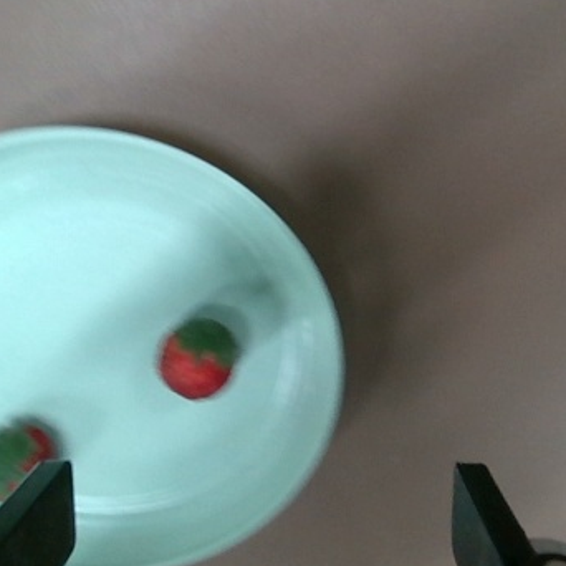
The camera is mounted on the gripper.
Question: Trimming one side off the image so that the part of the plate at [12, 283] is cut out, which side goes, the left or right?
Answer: left

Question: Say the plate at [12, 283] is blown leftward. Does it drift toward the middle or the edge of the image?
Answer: the edge

